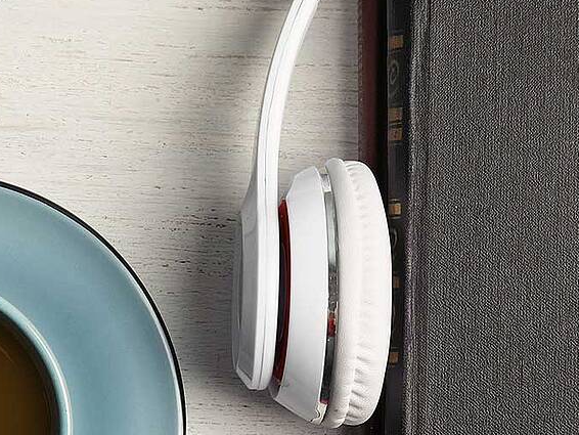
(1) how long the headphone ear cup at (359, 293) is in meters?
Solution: 0.071
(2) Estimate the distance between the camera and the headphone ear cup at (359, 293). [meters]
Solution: 0.398
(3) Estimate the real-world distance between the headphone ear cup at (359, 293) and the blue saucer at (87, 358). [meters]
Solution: 0.089
